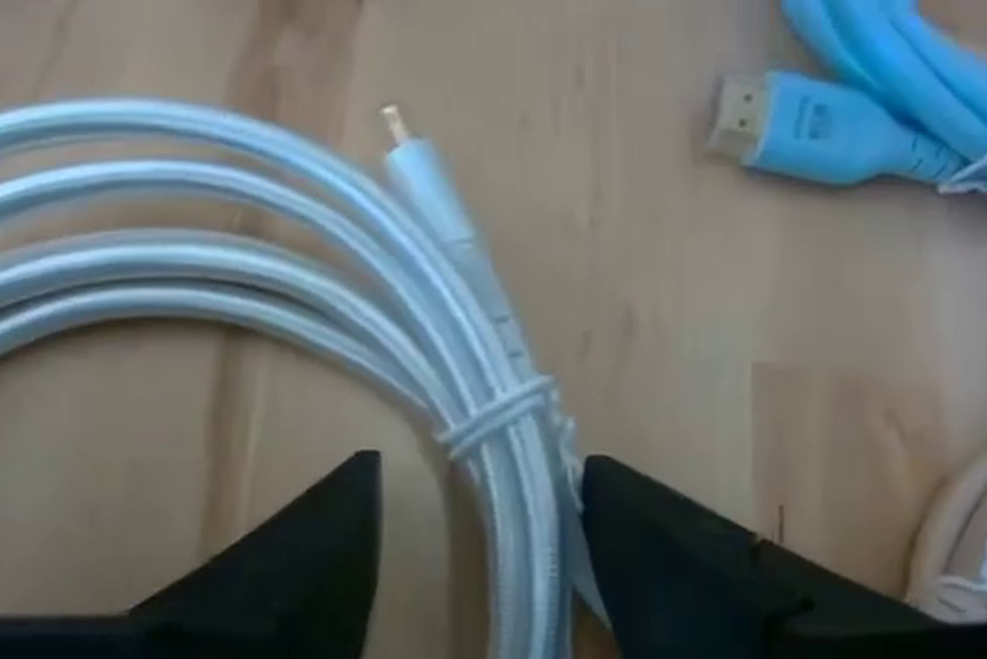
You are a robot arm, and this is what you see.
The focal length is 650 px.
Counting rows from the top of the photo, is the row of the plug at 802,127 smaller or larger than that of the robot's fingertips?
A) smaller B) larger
A
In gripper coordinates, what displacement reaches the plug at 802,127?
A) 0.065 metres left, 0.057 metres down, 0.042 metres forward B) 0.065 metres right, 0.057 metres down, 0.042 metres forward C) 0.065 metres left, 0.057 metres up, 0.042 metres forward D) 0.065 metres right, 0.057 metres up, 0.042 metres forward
D
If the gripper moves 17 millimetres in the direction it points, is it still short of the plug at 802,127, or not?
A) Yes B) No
A
